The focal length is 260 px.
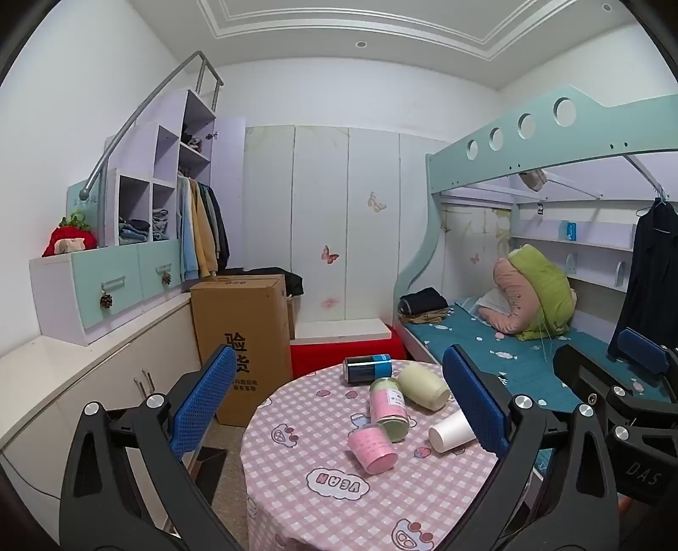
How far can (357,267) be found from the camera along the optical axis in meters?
1.880

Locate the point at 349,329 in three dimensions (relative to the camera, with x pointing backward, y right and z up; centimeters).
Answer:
(-172.2, 6.2, -38.3)

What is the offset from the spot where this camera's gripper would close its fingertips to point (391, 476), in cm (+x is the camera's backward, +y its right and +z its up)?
(-17.5, 7.9, -28.0)

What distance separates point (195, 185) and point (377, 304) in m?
1.488

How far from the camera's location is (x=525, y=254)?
56.74 inches

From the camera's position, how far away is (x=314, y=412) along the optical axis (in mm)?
481

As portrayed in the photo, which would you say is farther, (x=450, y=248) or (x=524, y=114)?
(x=450, y=248)

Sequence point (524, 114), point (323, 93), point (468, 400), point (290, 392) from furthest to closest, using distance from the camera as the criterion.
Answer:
point (323, 93) → point (524, 114) → point (290, 392) → point (468, 400)

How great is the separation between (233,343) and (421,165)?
175.6 cm

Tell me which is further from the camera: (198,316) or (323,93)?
(323,93)

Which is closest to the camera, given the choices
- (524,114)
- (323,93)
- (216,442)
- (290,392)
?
(290,392)

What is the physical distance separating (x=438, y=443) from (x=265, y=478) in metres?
0.285

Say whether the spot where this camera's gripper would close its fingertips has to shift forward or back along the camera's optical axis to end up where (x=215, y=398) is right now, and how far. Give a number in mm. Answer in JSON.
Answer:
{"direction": "back", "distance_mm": 42}

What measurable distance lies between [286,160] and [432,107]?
1.299 meters

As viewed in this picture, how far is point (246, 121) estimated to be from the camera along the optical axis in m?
1.628

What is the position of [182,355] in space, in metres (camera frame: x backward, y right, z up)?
(-0.975, -0.707, -0.371)

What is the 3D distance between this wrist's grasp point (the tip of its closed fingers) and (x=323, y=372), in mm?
565

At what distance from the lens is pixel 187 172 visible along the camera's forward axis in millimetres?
1511

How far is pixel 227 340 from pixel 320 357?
0.612 m

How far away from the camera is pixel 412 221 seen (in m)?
1.868

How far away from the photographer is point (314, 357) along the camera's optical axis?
60.14 inches

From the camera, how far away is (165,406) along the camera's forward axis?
6.3 cm

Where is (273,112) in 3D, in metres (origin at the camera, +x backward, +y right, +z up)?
(-1.644, -0.499, 1.198)

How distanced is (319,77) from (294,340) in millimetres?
1968

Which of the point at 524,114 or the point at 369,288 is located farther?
the point at 369,288

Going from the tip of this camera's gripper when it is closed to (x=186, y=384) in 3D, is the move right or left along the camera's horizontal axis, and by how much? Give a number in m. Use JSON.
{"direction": "left", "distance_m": 0.056}

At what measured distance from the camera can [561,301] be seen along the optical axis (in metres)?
1.161
